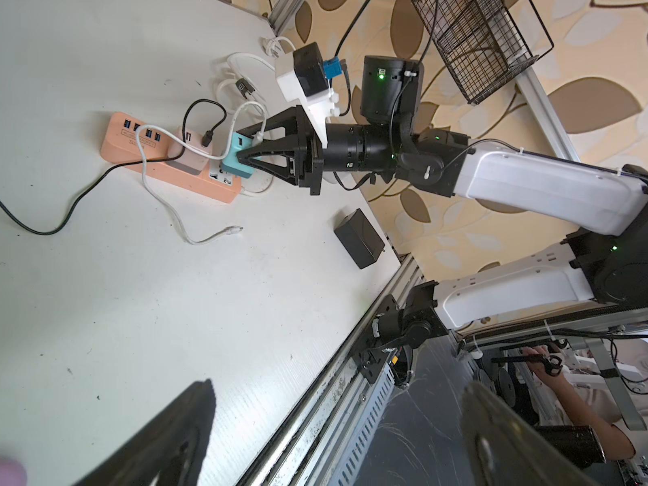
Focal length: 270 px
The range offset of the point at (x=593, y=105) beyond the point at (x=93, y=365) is twenty-three centimetres.
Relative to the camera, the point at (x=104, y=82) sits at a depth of thirty-six centimetres.
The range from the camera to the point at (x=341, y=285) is fifty-two centimetres.
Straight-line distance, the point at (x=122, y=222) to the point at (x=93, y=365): fourteen centimetres.
